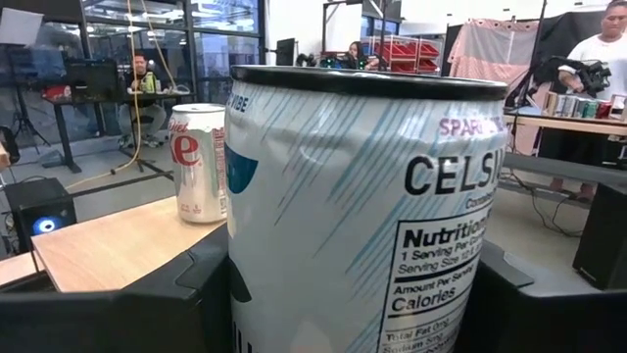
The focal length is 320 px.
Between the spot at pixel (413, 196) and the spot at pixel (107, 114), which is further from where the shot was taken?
the spot at pixel (107, 114)
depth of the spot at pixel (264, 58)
465 centimeters
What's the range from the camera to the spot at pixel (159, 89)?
374 centimeters
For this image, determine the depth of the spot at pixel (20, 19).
332 centimeters
